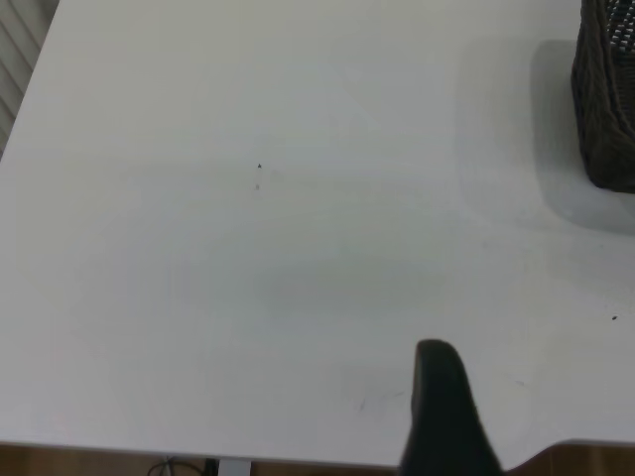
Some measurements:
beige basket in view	No
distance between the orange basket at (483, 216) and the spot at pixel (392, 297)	Not in this picture
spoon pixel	Not found
basket pixel	(607, 100)
